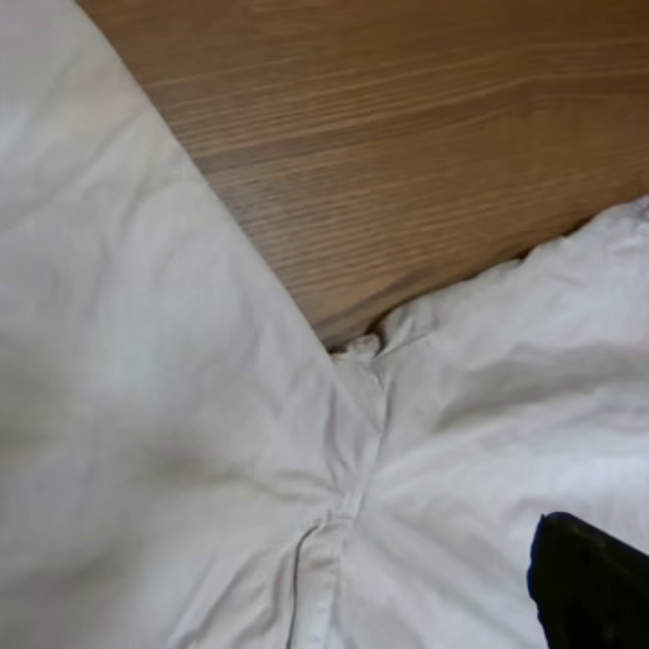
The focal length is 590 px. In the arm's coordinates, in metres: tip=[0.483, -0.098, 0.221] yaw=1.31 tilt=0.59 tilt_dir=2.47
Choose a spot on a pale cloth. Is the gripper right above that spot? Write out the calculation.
Pale cloth: pixel (237, 489)
Where the gripper would land: (145, 418)
Gap right in the image ≈ 0.050 m
Gap up in the image ≈ -0.039 m
Image right, in the arm's axes = (cos(yaw), sin(yaw)) = (cos(1.31), sin(1.31)) = (0.258, 0.966)
Image up, in the arm's axes = (-sin(yaw), cos(yaw)) = (-0.966, 0.258)
Move = gap right × image right + gap up × image up = 0.050 × (0.258, 0.966) + (-0.039) × (-0.966, 0.258) = (0.051, 0.038) m
New position = tip + move = (0.483, -0.098) + (0.051, 0.038) = (0.534, -0.060) m
Length of the move = √(0.051² + 0.038²) = 0.064 m
Lined up (within 0.02 m)? 0.064 ≥ 0.02, so no
